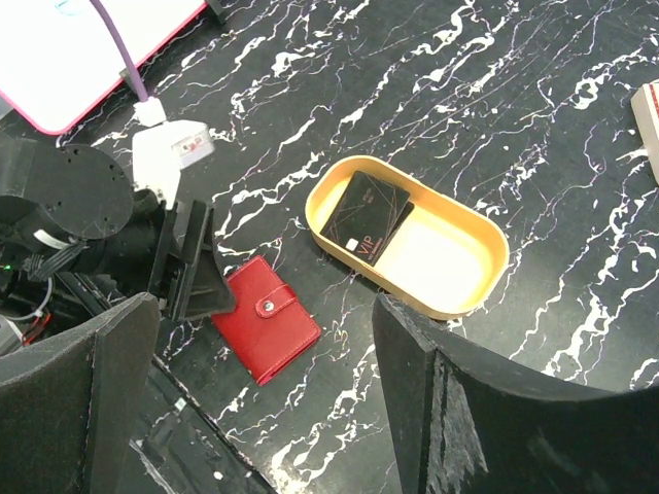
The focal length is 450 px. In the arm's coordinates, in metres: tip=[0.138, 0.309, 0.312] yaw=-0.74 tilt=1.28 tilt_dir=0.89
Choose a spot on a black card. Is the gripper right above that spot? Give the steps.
Black card: at (366, 220)
Where the gripper would land: (336, 390)
Offset right in the picture ≈ 0.041 m
Offset up in the picture ≈ 0.157 m
Picture right, in the arm's axes = (cos(yaw), sin(yaw)) = (cos(-0.74), sin(-0.74)) = (0.738, -0.674)
Picture up, in the arm's axes = (-sin(yaw), cos(yaw)) = (0.674, 0.738)
Move = offset right × picture right + offset up × picture up = 0.041 × (0.738, -0.674) + 0.157 × (0.674, 0.738) = (0.136, 0.088) m
New position = tip + move = (0.138, 0.309) + (0.136, 0.088) = (0.274, 0.397) m
Distance to move = √(0.136² + 0.088²) = 0.162 m
Lined up (within 0.02 m)? 0.162 ≥ 0.02, so no
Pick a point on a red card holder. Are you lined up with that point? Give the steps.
Red card holder: at (268, 329)
Where the gripper would land: (336, 390)
Offset right in the picture ≈ -0.060 m
Offset up in the picture ≈ 0.055 m
Picture right, in the arm's axes = (cos(yaw), sin(yaw)) = (cos(-0.74), sin(-0.74)) = (0.738, -0.674)
Picture up, in the arm's axes = (-sin(yaw), cos(yaw)) = (0.674, 0.738)
Move = offset right × picture right + offset up × picture up = -0.060 × (0.738, -0.674) + 0.055 × (0.674, 0.738) = (-0.007, 0.081) m
New position = tip + move = (0.138, 0.309) + (-0.007, 0.081) = (0.131, 0.390) m
Distance to move = √((-0.007)² + 0.081²) = 0.081 m
Lined up (within 0.02 m)? 0.081 ≥ 0.02, so no
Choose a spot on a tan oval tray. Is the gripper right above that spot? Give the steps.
Tan oval tray: at (441, 265)
Where the gripper would land: (336, 390)
Offset right in the picture ≈ 0.111 m
Offset up in the picture ≈ 0.113 m
Picture right, in the arm's axes = (cos(yaw), sin(yaw)) = (cos(-0.74), sin(-0.74)) = (0.738, -0.674)
Picture up, in the arm's axes = (-sin(yaw), cos(yaw)) = (0.674, 0.738)
Move = offset right × picture right + offset up × picture up = 0.111 × (0.738, -0.674) + 0.113 × (0.674, 0.738) = (0.158, 0.009) m
New position = tip + move = (0.138, 0.309) + (0.158, 0.009) = (0.296, 0.318) m
Distance to move = √(0.158² + 0.009²) = 0.158 m
Lined up (within 0.02 m)? 0.158 ≥ 0.02, so no
